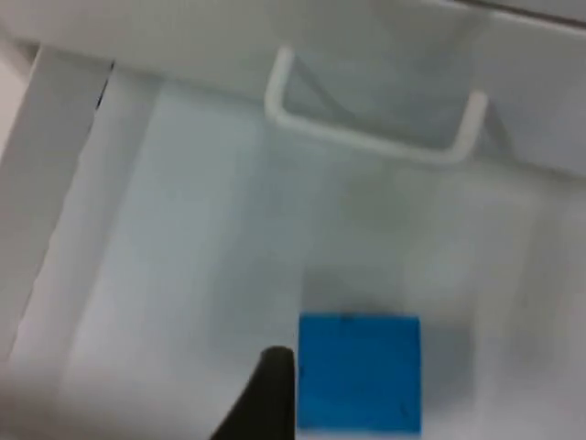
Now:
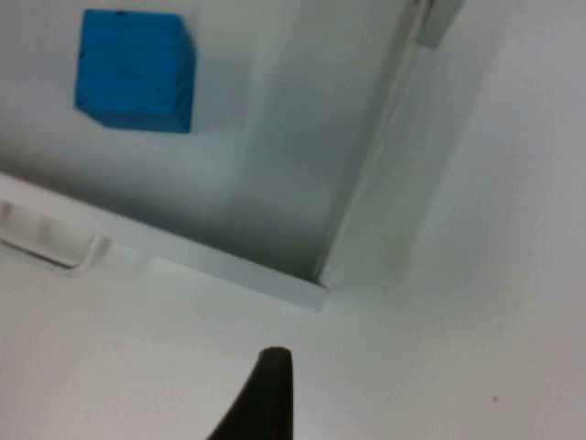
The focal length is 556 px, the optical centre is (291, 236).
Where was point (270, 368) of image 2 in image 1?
on the gripper
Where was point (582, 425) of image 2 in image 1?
out of view
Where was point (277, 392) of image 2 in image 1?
on the gripper
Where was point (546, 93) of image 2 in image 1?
out of view
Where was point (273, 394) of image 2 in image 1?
on the gripper
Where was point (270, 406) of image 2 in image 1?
on the gripper
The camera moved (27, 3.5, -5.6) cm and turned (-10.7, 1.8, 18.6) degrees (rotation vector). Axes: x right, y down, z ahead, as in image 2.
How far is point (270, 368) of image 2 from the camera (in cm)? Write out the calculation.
In image 1: it moves with the camera, so can't triangulate
Depth by eye ≈ 10.2 cm
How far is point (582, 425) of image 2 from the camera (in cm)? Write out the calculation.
In image 1: out of view, so can't triangulate
Depth by eye ≈ 29.0 cm
